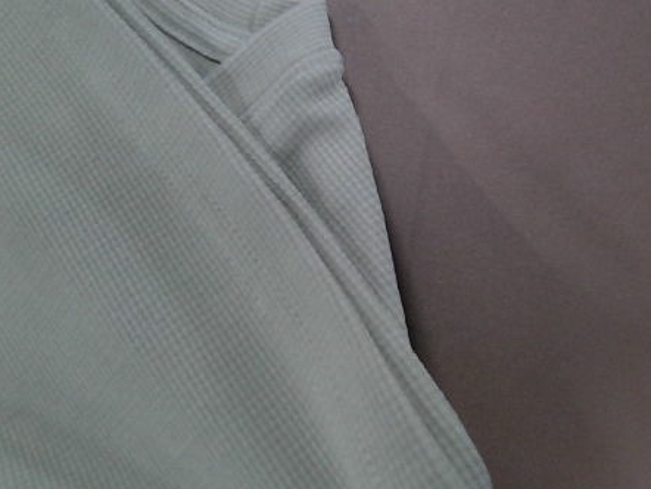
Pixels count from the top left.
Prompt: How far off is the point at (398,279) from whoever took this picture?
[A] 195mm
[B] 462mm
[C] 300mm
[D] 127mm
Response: [A]

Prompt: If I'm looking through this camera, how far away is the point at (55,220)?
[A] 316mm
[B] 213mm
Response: [B]

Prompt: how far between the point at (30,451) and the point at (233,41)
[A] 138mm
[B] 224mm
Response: [A]

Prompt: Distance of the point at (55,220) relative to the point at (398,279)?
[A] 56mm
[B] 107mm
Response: [B]

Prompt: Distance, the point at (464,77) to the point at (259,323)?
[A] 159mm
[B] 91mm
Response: [B]

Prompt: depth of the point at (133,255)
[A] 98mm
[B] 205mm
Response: [B]

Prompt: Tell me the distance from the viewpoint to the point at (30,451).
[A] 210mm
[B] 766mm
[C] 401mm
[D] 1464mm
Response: [A]

